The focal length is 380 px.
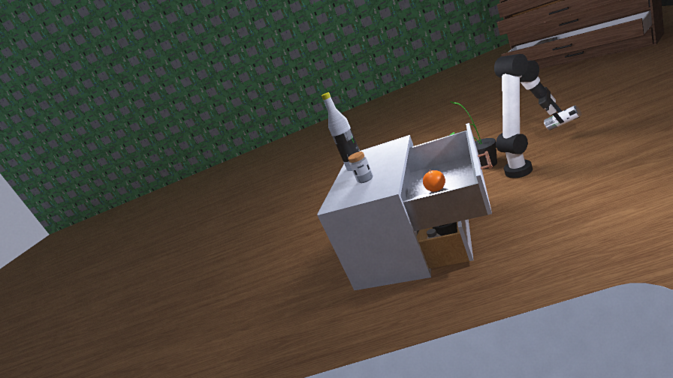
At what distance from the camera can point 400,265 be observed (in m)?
1.24

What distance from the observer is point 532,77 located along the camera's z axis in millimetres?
1509

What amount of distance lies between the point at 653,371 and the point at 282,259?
1550mm

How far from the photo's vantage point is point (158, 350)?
1.50 m

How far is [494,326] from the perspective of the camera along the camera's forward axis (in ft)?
1.34

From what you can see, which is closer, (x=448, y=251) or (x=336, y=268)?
(x=448, y=251)

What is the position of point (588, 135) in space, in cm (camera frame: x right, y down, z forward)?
(107.3, -22.9, 163.2)

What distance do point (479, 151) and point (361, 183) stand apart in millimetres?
680

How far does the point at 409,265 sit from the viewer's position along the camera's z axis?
1232 mm

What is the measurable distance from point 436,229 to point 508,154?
1.581ft

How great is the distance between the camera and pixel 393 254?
1228 millimetres

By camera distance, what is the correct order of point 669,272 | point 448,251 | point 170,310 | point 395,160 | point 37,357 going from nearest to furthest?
1. point 669,272
2. point 448,251
3. point 395,160
4. point 170,310
5. point 37,357

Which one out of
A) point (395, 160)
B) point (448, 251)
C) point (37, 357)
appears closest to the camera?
point (448, 251)

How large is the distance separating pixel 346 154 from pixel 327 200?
9.02 inches

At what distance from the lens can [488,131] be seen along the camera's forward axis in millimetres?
2110

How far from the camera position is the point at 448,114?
2671 millimetres

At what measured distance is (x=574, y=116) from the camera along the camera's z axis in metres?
1.58

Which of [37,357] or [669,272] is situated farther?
[37,357]

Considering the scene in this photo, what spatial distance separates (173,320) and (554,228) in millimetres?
1537

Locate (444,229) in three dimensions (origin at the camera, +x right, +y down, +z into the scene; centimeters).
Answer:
(37.7, 14.3, 134.1)

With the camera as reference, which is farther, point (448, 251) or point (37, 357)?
point (37, 357)

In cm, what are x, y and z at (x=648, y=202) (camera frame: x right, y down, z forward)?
(92.6, 4.1, 113.7)

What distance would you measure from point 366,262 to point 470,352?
0.88 metres
